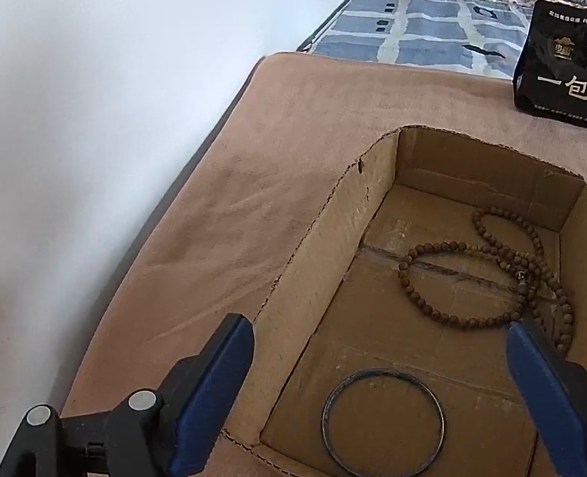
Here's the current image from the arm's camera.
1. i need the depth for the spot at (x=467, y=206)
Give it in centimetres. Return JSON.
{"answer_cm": 30.7}
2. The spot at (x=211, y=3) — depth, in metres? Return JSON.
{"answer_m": 0.372}
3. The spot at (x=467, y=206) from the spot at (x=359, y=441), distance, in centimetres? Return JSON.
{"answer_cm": 21.0}
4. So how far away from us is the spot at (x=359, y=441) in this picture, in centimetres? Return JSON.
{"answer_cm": 19.9}
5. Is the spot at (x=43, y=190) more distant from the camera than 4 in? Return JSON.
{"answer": true}
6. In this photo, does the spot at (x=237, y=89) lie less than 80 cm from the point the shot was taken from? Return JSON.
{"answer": true}
